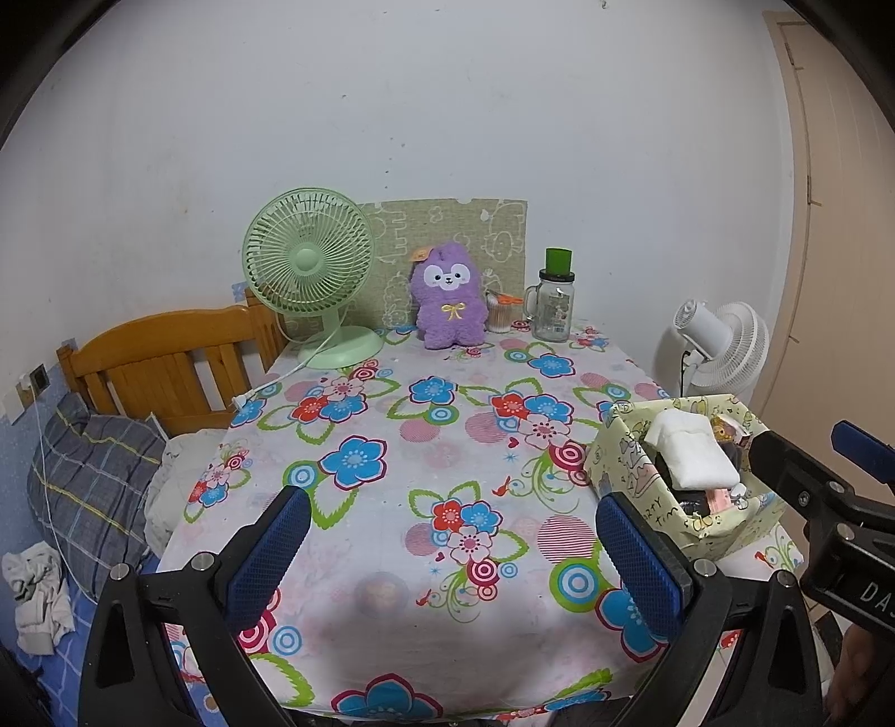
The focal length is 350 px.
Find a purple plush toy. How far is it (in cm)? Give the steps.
Position in the image: (448, 297)
Edge pixels: (414, 301), (482, 291)
Span in the image = √((482 - 414)² + (301 - 291)²) = 69 px
Actual span ≈ 13.7 cm
Distance = focal length · actual span / span in the image = 350 · 13.7 / 69 = 69.5 cm
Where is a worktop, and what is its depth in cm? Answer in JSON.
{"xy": [392, 425], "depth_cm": 45.8}
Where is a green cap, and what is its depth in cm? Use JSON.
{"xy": [559, 262], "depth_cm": 61.0}
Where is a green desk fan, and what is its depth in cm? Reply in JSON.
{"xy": [308, 274], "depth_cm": 47.5}
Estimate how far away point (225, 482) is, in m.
0.355
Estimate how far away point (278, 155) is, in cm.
53.6
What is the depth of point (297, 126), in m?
0.509
